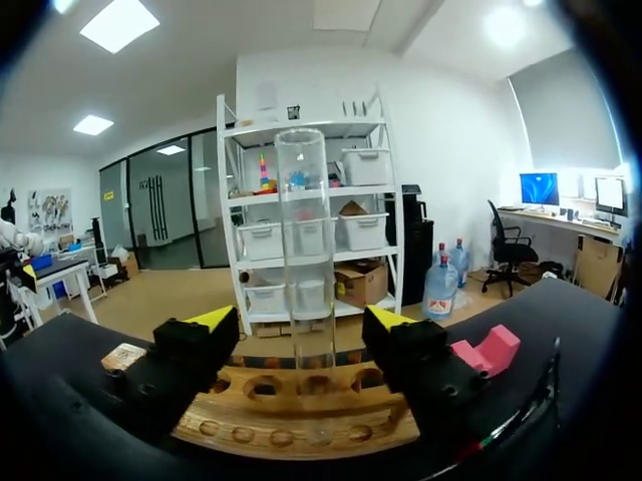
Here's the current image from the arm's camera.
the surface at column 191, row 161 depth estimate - 114.4 inches
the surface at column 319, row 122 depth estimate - 49.4 inches
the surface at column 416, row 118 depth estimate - 63.4 inches
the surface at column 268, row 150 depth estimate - 66.6 inches
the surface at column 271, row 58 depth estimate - 59.2 inches
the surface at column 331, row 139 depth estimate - 66.3 inches
